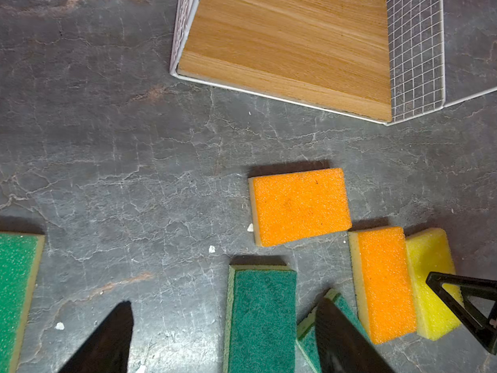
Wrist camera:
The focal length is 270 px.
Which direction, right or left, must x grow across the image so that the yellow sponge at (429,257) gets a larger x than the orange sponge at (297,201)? right
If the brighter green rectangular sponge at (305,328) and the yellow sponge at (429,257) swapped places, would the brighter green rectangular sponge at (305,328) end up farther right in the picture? yes
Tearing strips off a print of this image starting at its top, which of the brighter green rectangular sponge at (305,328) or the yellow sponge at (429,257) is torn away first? the yellow sponge
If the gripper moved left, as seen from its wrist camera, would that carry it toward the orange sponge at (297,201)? no
